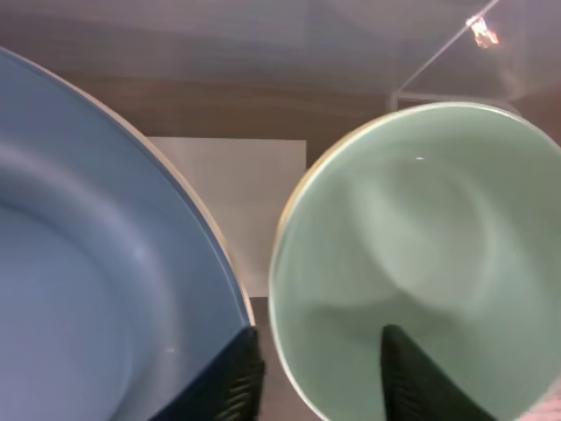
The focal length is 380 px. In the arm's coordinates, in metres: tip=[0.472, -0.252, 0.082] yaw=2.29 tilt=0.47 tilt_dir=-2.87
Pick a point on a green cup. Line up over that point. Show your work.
Green cup: pixel (438, 234)
Spot straight below the gripper: (284, 278)
Gap right in the picture ≈ 0.068 m
Gap up in the picture ≈ 0.022 m
Picture right, in the arm's axes = (cos(yaw), sin(yaw)) = (cos(2.29), sin(2.29)) = (-0.659, 0.752)
Picture up, in the arm's axes = (-sin(yaw), cos(yaw)) = (-0.752, -0.659)
Move = gap right × picture right + gap up × picture up = 0.068 × (-0.659, 0.752) + 0.022 × (-0.752, -0.659) = (-0.061, 0.037) m
New position = tip + move = (0.472, -0.252) + (-0.061, 0.037) = (0.411, -0.215) m
Distance to move = √((-0.061)² + 0.037²) = 0.071 m
Lined up already (within 0.02 m)? 0.071 ≥ 0.02, so no
